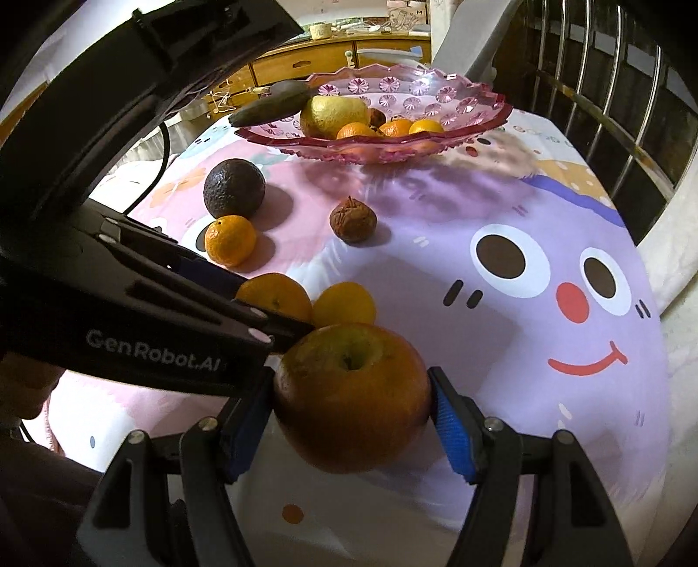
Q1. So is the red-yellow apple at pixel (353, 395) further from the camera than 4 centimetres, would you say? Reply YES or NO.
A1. YES

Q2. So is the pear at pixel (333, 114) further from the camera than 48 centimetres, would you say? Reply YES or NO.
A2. NO

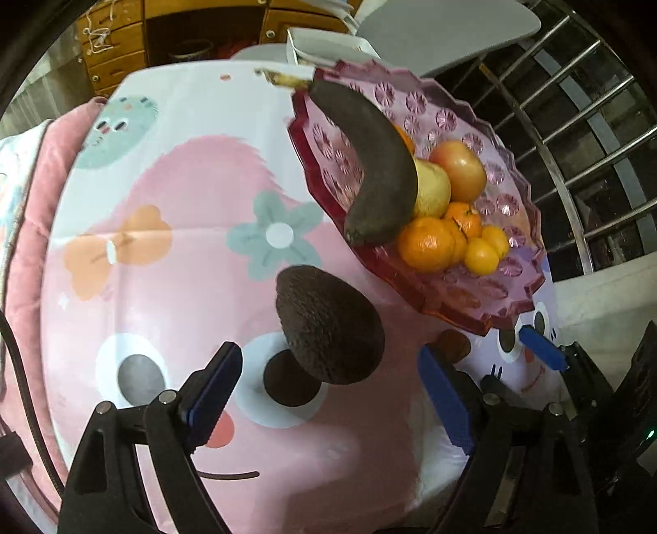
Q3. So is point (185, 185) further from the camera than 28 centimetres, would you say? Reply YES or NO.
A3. NO

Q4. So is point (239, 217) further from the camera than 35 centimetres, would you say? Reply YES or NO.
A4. NO

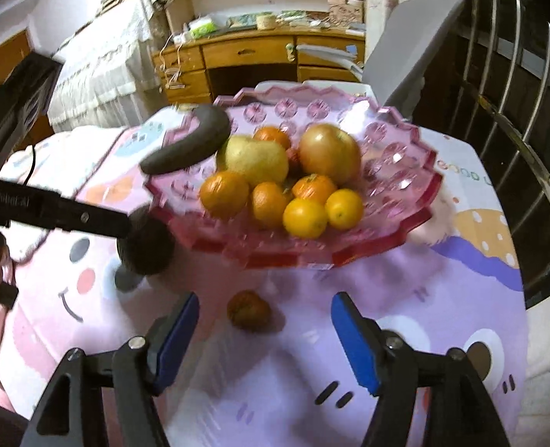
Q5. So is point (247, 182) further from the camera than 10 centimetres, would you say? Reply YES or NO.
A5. YES

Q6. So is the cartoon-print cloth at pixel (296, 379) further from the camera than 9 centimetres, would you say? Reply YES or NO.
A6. YES

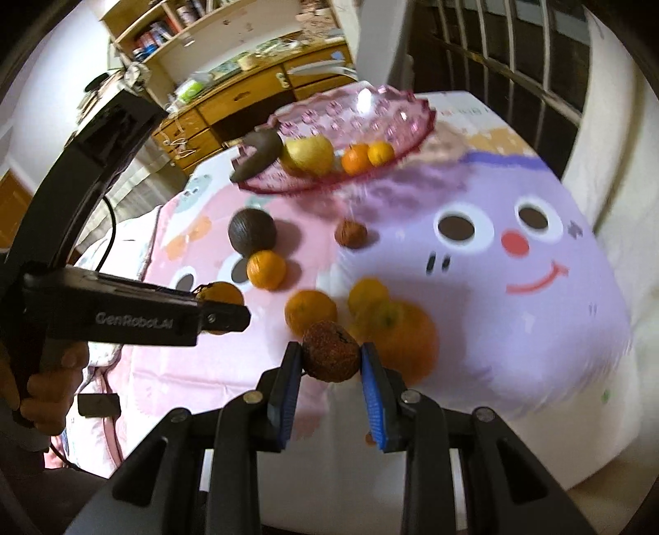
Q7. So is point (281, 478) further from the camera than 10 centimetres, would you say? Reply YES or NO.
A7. YES

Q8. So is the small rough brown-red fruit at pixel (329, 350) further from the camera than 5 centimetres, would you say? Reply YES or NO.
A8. YES

